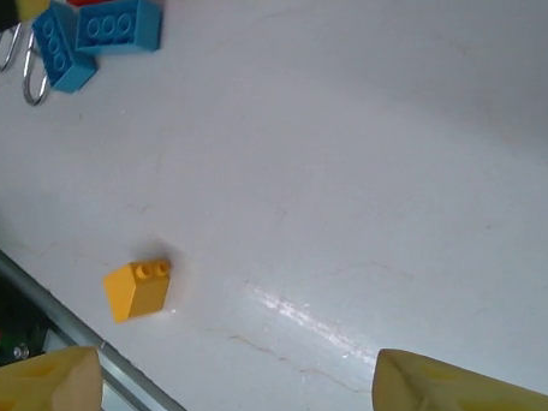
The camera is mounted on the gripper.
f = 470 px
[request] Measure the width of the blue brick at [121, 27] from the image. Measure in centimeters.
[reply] 3.4
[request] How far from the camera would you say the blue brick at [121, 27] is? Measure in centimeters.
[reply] 31.9
